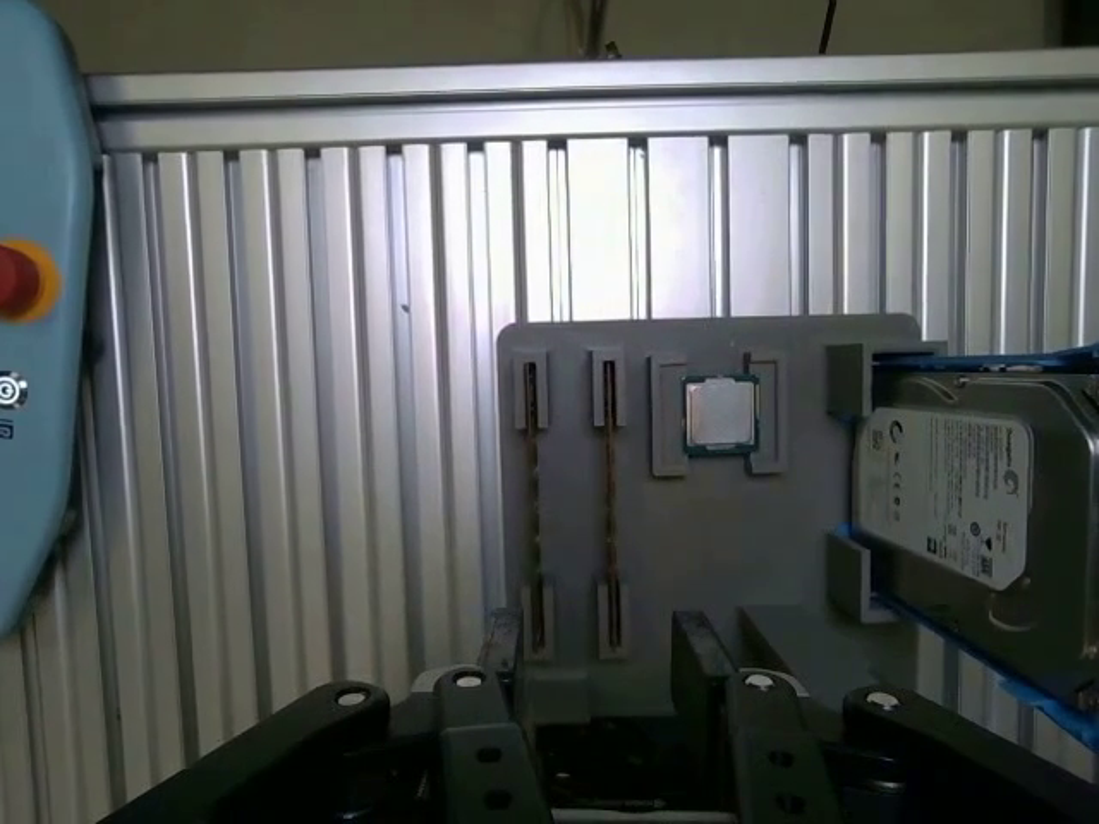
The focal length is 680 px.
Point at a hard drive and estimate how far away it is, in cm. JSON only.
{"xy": [974, 462], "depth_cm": 23.8}
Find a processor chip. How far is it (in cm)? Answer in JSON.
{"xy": [718, 404], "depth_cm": 31.8}
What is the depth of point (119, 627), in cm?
34.4
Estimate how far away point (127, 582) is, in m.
0.342
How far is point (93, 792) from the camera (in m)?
0.351
